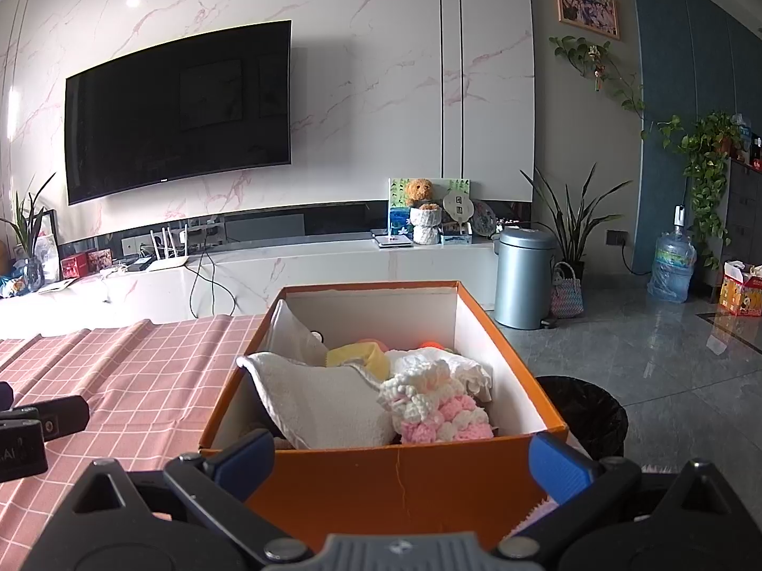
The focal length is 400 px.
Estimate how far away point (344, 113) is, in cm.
161.8
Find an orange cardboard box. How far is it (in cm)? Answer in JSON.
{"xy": [389, 492], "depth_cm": 21.7}
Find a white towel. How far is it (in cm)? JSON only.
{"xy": [315, 402], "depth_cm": 28.4}
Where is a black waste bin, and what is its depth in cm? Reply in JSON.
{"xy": [585, 412], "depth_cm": 79.9}
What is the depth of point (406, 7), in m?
1.419
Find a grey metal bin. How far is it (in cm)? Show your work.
Position in the image: (524, 280)
Edge pixels: (519, 329), (527, 229)
Span in the image = sqrt((527 - 519)^2 + (329 - 229)^2) = 100 px
Physical span ≈ 43.1 cm
Distance from the camera = focal length * physical span / span in the image = 400 * 43.1 / 100 = 172.4 cm
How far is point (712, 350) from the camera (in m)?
1.463
